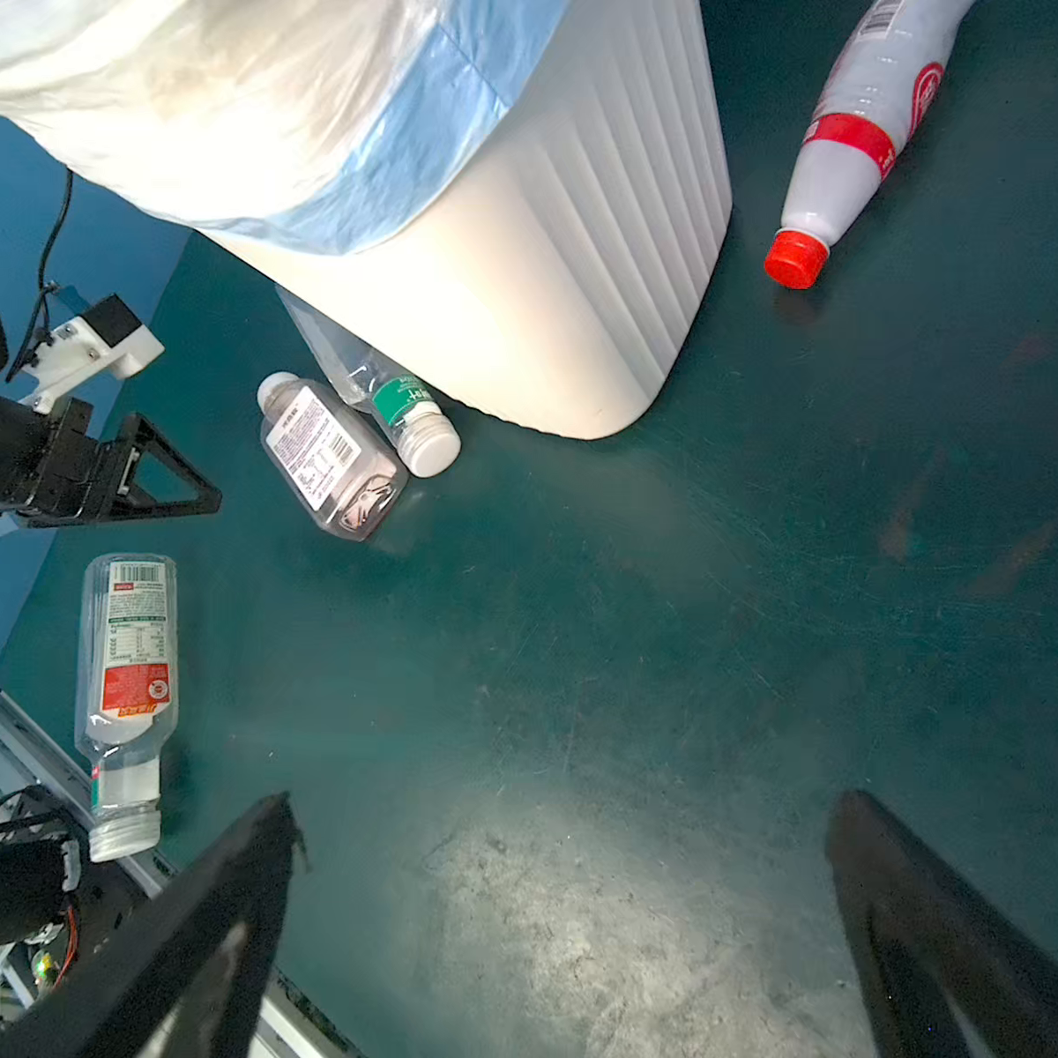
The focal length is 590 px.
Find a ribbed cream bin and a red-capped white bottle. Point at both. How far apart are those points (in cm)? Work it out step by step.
Ribbed cream bin: pixel (532, 295), depth ≈ 23.7 cm
Red-capped white bottle: pixel (884, 78), depth ≈ 30.7 cm
Difference across the image ≈ 22.0 cm
Depth difference = 30.7 - 23.7 = 7.0 cm
Distance = √(difference across the image² + depth difference²) = √(22.0² + 7.0²) = 23.1 cm
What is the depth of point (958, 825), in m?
0.24
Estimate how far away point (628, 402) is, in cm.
33.4
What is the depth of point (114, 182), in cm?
18.9
